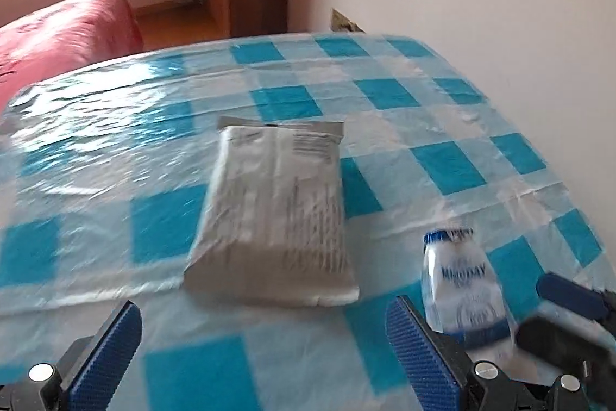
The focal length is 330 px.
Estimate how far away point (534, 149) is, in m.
0.28
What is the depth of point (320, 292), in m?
0.18
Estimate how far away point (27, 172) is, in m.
0.24
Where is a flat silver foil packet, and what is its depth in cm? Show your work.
Position in the image: (276, 216)
Opposite edges: (202, 210), (345, 216)
Size in the image = √((345 − 202)² + (216 − 210)²) = 143 px
Real size ≈ 8.5 cm
Distance from the camera = focal length × real size / size in the image = 330 × 8.5 / 143 = 19.6 cm
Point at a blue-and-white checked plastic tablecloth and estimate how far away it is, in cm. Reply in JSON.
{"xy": [214, 400], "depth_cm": 14.6}
